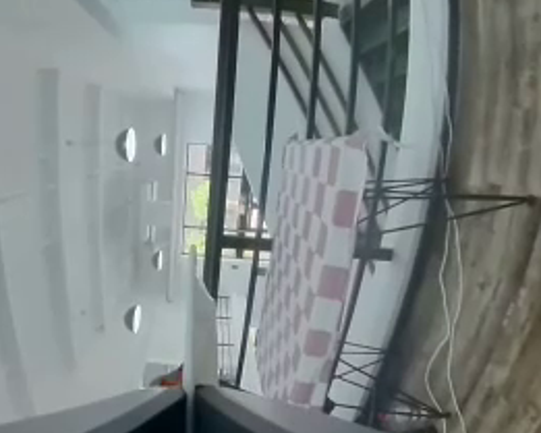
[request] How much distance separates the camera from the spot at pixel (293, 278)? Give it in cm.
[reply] The camera is 106.2 cm from the spot at pixel (293, 278).
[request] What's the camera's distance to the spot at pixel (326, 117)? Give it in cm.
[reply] Somewhere near 290.3 cm.
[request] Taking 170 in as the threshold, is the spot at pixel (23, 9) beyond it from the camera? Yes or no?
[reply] no
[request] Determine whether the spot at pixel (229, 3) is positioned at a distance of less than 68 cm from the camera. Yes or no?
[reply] no
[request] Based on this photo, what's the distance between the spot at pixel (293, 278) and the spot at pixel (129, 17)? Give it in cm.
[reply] Just about 405.8 cm.
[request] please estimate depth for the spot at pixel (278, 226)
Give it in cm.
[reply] I'd estimate 135.0 cm.
